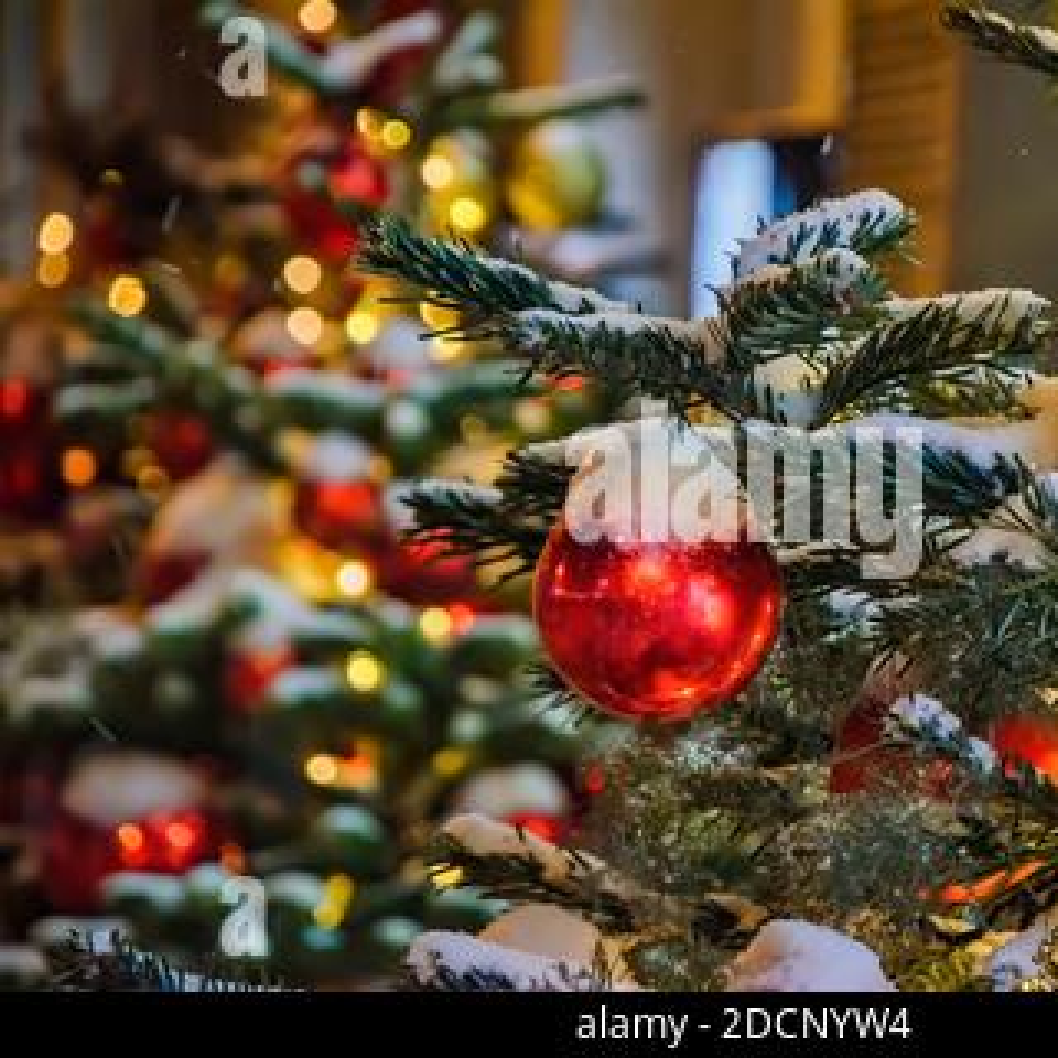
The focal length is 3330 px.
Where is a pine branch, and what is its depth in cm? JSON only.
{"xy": [467, 279], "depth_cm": 112.7}
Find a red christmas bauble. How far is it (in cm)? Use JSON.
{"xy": [656, 619], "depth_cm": 110.7}
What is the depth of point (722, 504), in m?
1.119
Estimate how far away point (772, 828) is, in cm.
120.4
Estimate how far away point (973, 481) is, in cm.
110.7
